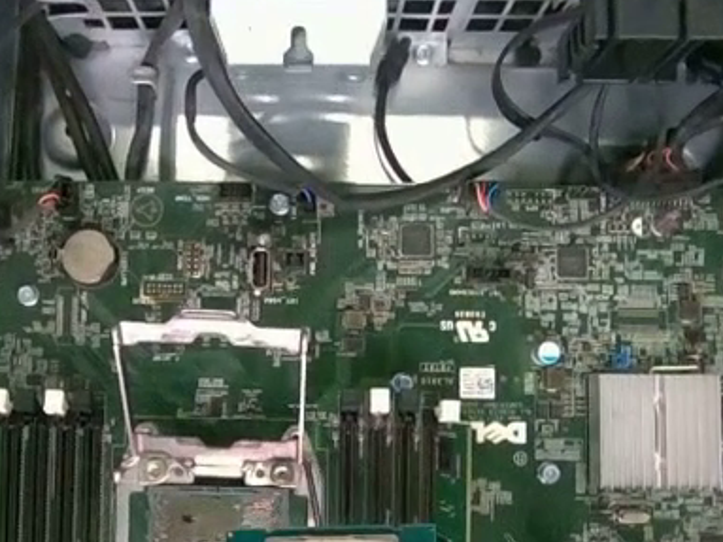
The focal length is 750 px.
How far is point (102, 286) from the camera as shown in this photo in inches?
10.83

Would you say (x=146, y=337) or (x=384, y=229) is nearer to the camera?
(x=146, y=337)

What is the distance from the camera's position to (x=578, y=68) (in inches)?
9.64

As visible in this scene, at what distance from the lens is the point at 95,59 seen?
1.008 feet

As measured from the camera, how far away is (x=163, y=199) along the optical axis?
28.3 cm

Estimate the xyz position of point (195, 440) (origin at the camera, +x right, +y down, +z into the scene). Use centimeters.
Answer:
(-5.9, 6.1, 26.0)

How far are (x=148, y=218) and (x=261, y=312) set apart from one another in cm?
5.6

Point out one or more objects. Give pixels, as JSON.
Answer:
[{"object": "cpu cover", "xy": [210, 335]}]

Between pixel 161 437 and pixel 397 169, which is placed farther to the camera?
pixel 397 169

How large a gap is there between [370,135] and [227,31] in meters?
0.106

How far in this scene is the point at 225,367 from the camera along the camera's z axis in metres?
0.273

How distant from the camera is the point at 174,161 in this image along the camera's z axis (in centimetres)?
30.0

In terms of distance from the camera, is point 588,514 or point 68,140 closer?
point 588,514

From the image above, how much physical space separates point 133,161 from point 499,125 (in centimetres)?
14.6

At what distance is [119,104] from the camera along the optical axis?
305 millimetres

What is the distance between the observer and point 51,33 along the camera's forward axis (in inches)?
11.47

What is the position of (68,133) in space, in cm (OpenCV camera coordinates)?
(-11.6, -5.5, 29.4)

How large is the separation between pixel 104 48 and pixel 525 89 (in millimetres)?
171
